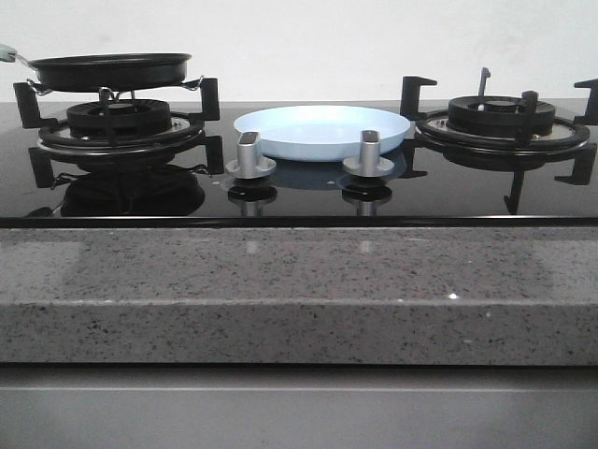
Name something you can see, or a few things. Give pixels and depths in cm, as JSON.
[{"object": "black glass cooktop", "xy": [303, 194], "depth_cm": 86.1}]
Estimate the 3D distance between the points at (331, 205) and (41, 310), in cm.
65.7
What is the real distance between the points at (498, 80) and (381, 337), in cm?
67.3
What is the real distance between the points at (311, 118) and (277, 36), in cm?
26.2
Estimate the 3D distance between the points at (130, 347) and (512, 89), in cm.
75.2
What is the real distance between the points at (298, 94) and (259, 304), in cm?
60.9
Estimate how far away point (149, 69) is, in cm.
45.2
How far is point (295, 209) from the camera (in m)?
0.868
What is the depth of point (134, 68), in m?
0.442
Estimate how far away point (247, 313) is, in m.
0.236
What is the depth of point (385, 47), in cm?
75.3
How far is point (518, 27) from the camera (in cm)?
74.2
